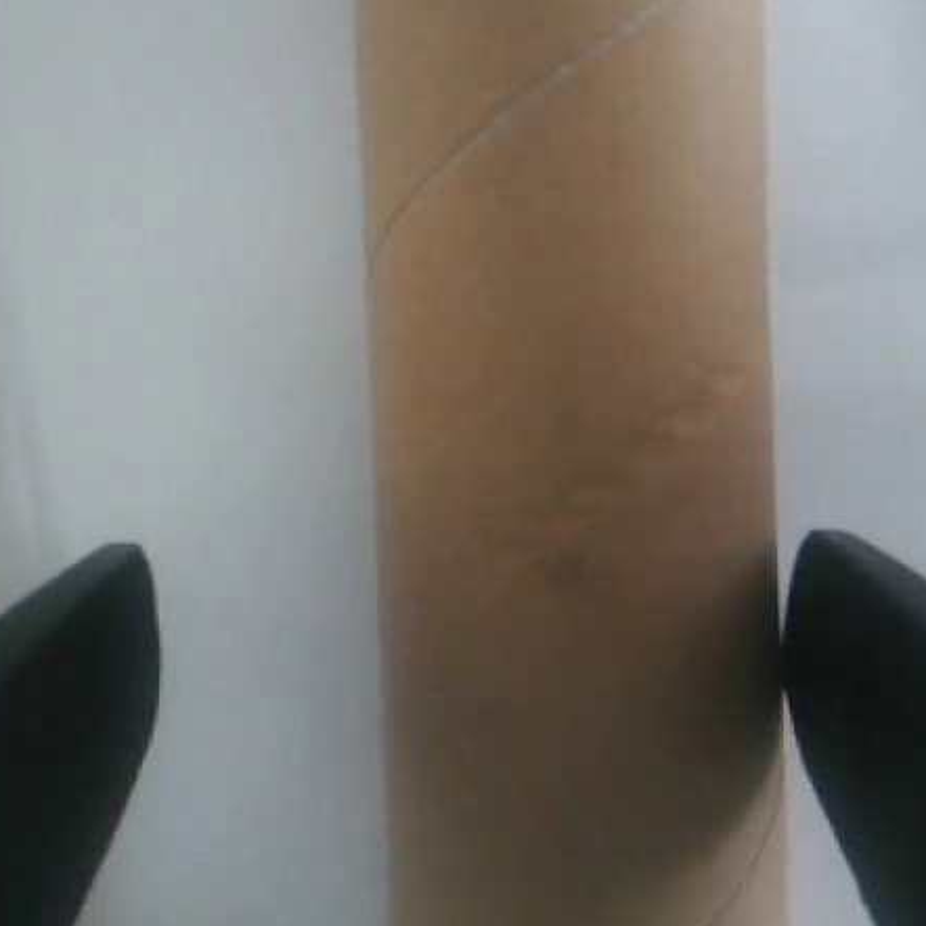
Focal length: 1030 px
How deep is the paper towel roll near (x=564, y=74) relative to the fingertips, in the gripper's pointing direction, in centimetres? Around 1.1cm
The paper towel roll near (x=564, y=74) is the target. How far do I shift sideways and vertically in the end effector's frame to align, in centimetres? 0.8cm to the right, 6.4cm up
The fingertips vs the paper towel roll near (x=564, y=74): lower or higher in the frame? Lower
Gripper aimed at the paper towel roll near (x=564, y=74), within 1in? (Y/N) N
